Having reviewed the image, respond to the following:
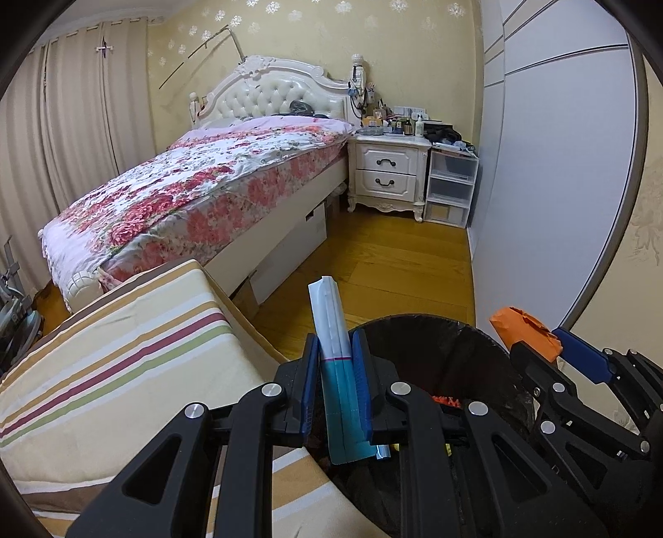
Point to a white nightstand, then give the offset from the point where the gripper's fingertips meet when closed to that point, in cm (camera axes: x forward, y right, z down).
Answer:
(388, 174), offset (139.1, 34.3, -70.4)

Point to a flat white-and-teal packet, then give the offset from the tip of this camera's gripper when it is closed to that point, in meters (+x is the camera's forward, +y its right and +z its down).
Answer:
(336, 364), offset (-0.019, 0.001, 0.005)

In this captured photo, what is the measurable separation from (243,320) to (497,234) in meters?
0.97

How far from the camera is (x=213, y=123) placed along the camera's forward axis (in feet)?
6.11

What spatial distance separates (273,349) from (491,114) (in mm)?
1516

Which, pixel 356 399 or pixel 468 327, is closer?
pixel 356 399

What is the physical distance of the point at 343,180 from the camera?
1.64 metres

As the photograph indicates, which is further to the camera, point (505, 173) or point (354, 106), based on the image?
point (354, 106)

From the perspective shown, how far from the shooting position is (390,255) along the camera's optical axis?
54.38 inches

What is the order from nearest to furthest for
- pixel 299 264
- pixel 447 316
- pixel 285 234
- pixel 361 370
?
1. pixel 361 370
2. pixel 447 316
3. pixel 285 234
4. pixel 299 264

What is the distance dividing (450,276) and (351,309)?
0.56 metres

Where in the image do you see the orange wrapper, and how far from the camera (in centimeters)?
(518, 327), 12.3 centimeters

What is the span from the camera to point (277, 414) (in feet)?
0.23

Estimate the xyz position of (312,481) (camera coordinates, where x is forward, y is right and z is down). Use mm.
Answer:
(124, -15, 130)

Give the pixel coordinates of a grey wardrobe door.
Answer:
(551, 186)

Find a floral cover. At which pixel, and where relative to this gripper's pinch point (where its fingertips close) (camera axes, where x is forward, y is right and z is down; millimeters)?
(199,186), offset (510, -400, -305)

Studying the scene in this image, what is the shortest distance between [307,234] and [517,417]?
4.056ft

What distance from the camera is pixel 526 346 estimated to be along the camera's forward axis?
0.11 meters

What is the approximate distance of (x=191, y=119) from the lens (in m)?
2.06

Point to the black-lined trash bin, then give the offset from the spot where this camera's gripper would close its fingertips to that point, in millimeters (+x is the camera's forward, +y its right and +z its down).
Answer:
(477, 344), offset (160, 188, 53)

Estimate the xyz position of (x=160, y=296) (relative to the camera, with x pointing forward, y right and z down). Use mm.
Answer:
(257, -213, 23)

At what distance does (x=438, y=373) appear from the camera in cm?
32.0

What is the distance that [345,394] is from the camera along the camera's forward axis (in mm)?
105
